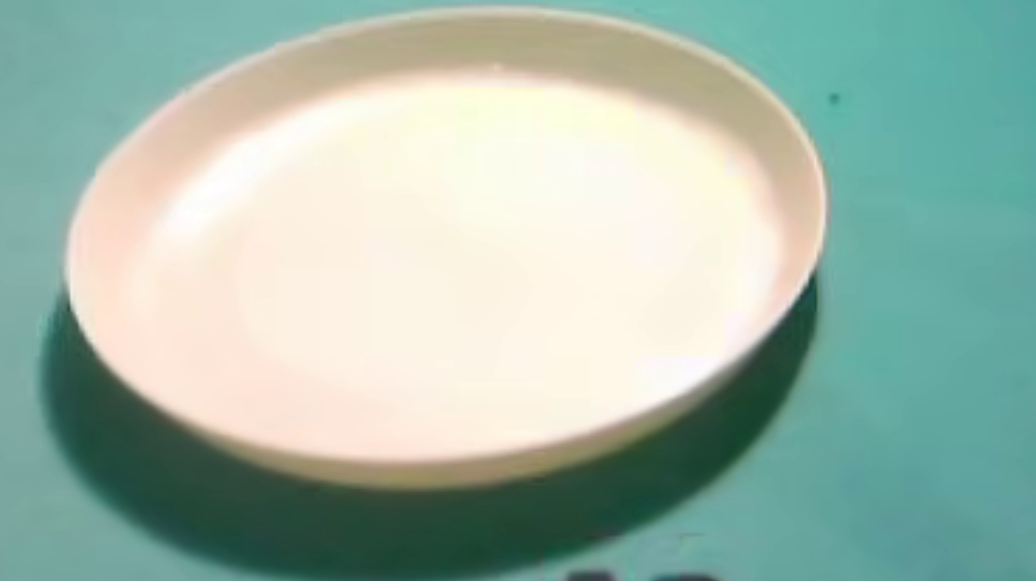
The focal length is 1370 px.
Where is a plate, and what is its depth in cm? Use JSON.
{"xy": [461, 242], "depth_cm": 34.3}
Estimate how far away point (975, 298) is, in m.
0.337
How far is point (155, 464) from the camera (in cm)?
29.7
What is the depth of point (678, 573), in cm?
10.7
